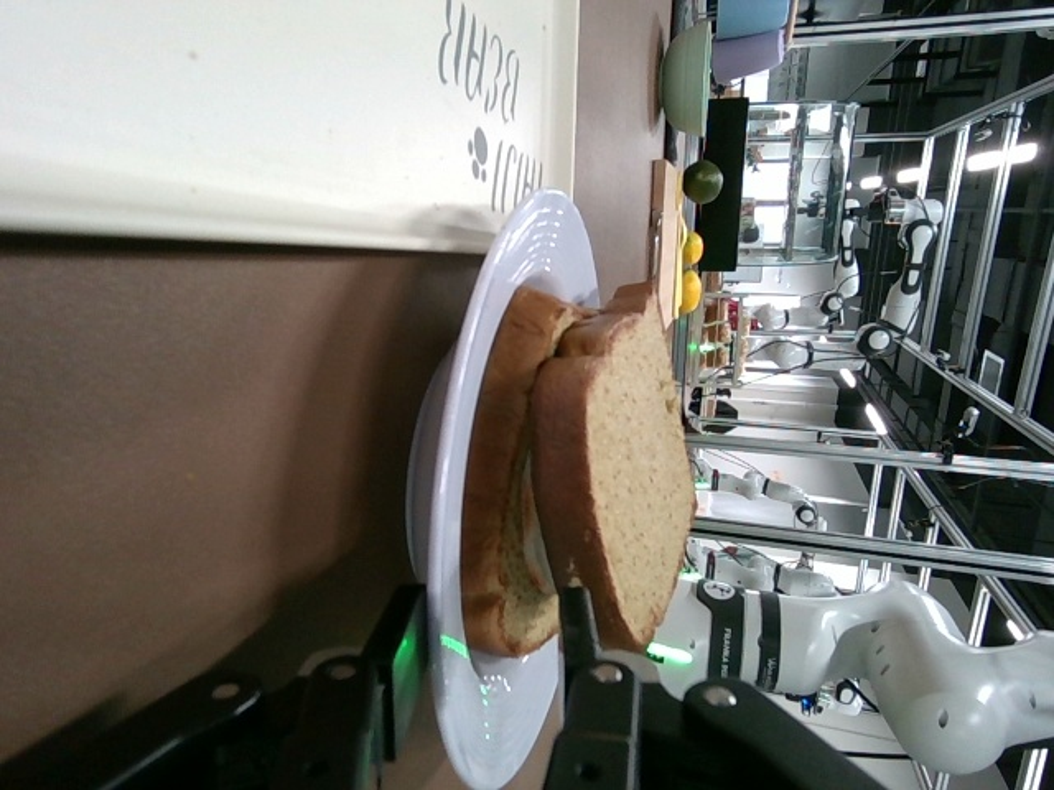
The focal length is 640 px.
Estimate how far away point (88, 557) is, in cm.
10.1
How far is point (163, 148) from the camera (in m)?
0.11
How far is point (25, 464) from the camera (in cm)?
9.1
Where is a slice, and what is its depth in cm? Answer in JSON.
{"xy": [511, 608], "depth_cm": 23.1}
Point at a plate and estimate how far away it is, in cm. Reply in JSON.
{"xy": [491, 700], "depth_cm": 22.5}
